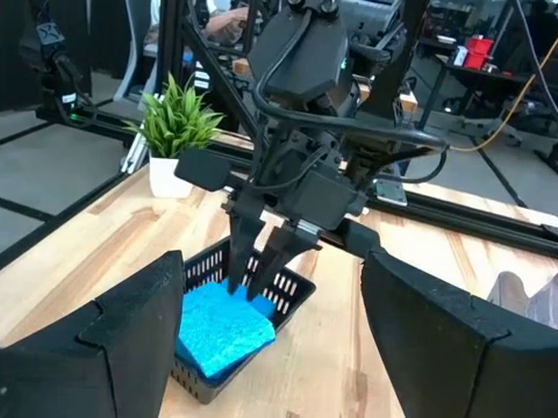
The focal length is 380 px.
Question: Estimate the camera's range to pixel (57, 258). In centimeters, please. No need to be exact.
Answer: 41 centimeters

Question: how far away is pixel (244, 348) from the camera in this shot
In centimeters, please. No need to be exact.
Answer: 29 centimeters

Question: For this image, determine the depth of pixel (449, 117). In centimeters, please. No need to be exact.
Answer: 416 centimeters

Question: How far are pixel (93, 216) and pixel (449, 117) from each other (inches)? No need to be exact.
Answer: 170 inches

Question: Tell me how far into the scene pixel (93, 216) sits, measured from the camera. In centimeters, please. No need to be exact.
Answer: 48 centimeters

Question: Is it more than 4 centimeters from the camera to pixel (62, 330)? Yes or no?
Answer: Yes

